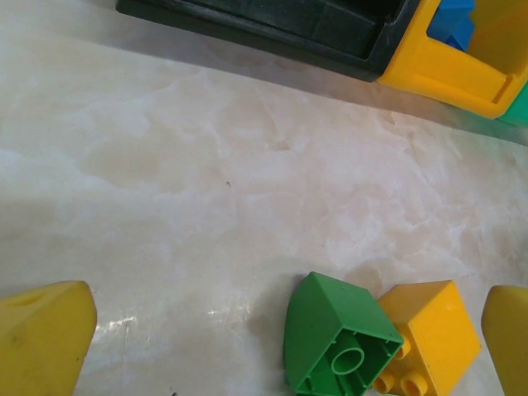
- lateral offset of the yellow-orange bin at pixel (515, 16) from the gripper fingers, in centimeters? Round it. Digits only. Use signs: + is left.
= -15
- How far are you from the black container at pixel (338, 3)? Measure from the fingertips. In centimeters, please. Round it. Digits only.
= 12
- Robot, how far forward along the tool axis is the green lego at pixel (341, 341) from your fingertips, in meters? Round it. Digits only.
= 0.03
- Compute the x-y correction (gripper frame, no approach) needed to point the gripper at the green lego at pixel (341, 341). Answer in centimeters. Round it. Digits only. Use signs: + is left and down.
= -2, 5
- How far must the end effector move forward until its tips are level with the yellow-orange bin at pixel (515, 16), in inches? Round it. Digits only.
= 8
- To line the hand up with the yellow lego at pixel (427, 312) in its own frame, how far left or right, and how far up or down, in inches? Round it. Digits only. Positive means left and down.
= -2, 2
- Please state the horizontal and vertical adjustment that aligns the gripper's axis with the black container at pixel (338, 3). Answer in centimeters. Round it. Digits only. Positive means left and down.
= -2, -6
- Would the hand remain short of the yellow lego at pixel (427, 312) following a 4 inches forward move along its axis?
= no
